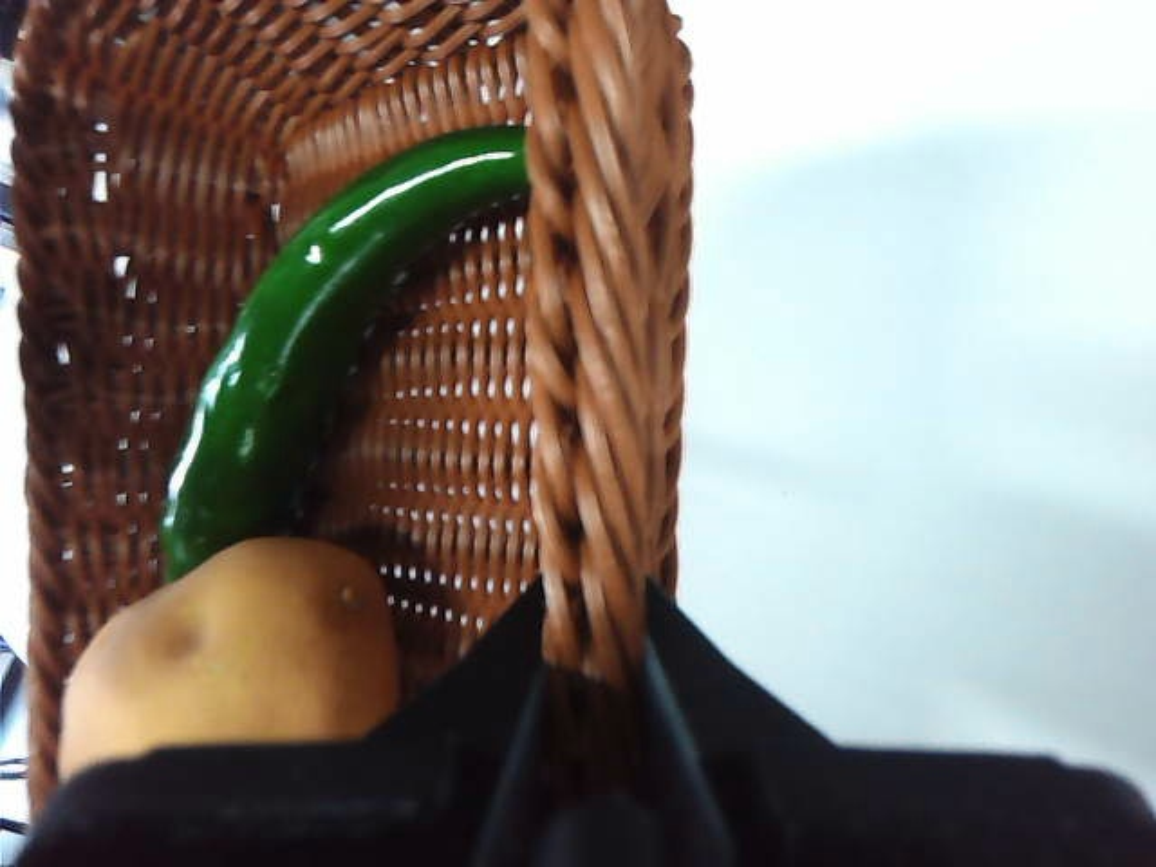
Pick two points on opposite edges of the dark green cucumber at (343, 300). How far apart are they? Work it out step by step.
Actual span ≈ 12.0 cm
Opposite edges: (164, 555), (464, 130)
Span in the image = √((464 - 164)² + (555 - 130)²) = 520 px
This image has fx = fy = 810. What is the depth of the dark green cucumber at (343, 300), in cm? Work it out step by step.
Distance = focal length × actual span / span in the image = 810 × 12.0 / 520 = 18.7 cm
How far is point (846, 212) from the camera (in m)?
0.324
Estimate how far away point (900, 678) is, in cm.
26.6
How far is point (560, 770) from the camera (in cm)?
10.4
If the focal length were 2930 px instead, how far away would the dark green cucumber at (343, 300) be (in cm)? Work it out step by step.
Distance = focal length × actual span / span in the image = 2930 × 12.0 / 520 = 67.6 cm
